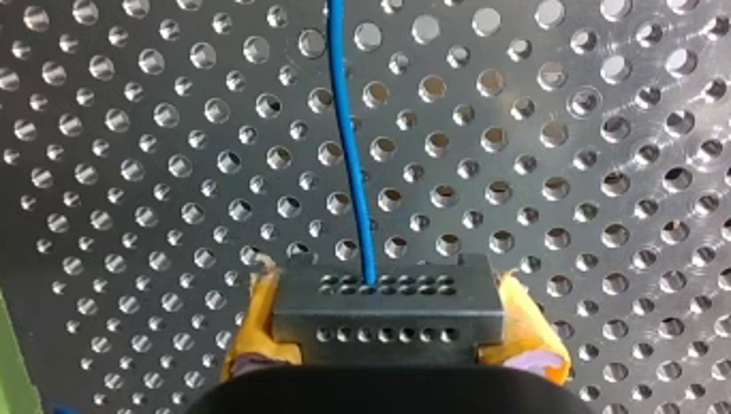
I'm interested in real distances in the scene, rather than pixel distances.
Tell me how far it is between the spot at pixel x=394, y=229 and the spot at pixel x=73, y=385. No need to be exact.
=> approx. 18 cm
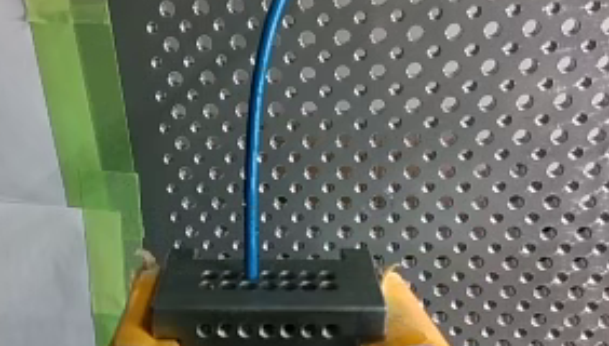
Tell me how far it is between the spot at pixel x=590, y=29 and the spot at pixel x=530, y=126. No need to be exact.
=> approx. 6 cm
